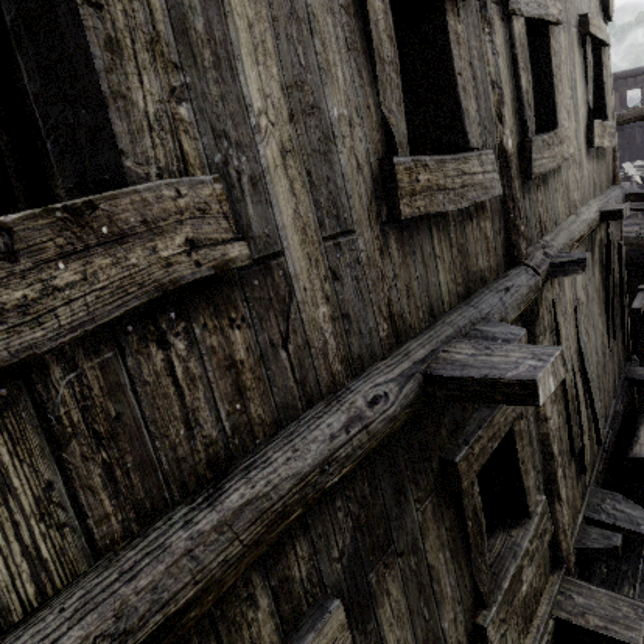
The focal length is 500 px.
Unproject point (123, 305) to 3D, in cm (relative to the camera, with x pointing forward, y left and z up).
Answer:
(129, 51, 4)

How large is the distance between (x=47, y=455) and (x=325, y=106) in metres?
1.64

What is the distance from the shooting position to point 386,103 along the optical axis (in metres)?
2.41

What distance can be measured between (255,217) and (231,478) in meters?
0.88

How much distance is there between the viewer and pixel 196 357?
1549 mm

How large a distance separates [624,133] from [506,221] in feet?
103

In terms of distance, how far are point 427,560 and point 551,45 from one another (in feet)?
14.5

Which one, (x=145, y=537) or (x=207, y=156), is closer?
(x=145, y=537)

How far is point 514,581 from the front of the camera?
10.9ft

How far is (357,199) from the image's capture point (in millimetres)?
2221

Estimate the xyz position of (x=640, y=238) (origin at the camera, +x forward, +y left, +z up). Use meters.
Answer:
(12.92, -8.45, 2.21)

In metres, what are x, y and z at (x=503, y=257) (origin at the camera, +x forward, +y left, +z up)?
(3.65, -1.35, 0.48)

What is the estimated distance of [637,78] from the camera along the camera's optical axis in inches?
1081

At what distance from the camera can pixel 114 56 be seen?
1.32 meters

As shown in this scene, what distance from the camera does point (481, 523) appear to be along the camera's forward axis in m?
3.07

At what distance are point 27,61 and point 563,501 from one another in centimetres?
474

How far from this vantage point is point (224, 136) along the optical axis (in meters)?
1.66

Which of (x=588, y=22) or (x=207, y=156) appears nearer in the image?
(x=207, y=156)

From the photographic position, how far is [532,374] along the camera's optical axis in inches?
81.7

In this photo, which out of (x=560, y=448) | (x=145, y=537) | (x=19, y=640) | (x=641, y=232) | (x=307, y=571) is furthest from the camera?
(x=641, y=232)

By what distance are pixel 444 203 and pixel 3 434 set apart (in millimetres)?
2276

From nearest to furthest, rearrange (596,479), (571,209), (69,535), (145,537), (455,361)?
(69,535) < (145,537) < (455,361) < (571,209) < (596,479)

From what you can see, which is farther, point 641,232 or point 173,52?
point 641,232
